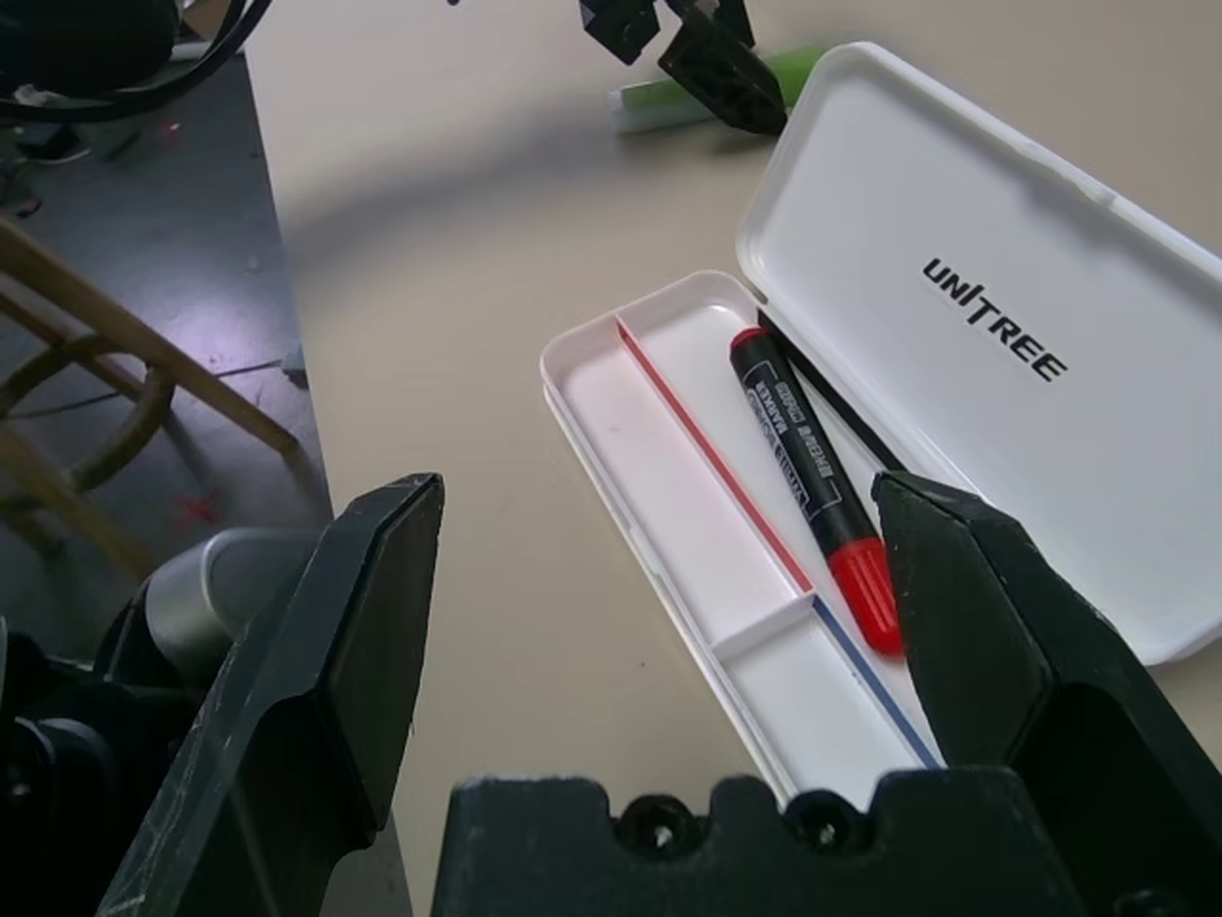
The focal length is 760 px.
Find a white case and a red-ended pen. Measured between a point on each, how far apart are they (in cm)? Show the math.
White case: at (1045, 381), depth ≈ 20.4 cm
Red-ended pen: at (846, 535), depth ≈ 22.3 cm
Gap in the image plane ≈ 6.6 cm
Depth gap = 22.3 - 20.4 = 1.9 cm
Total distance = sqrt(gap in the image plane^2 + depth gap^2) = sqrt(6.6^2 + 1.9^2) = 6.9 cm
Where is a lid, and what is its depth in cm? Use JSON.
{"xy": [1020, 329], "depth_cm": 20.9}
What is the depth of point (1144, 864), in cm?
6.8
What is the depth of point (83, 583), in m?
1.339
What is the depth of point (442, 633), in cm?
24.3
